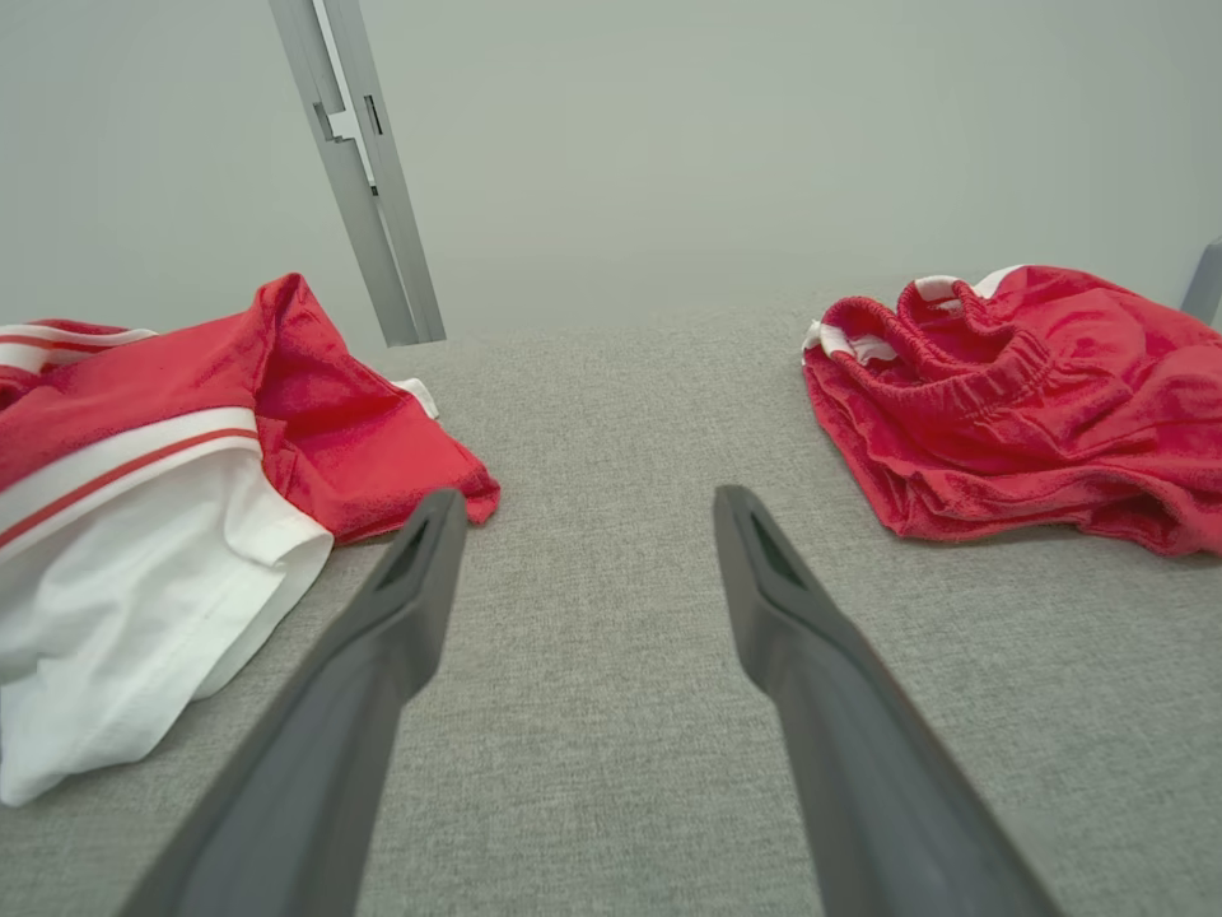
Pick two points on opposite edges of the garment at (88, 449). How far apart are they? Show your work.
Real span: about 14.4 cm
Edge pixels: (4, 326), (239, 667)
Span in the image = sqrt((239 - 4)^2 + (667 - 326)^2) = 414 px
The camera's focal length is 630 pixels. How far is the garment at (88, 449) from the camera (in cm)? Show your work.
Distance = focal length * real span / span in the image = 630 * 14.4 / 414 = 21.9 cm
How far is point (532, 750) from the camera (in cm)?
18.0
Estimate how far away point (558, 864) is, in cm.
15.8
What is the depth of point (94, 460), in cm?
19.8
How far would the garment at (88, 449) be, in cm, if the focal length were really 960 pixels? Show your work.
Distance = focal length * real span / span in the image = 960 * 14.4 / 414 = 33.4 cm
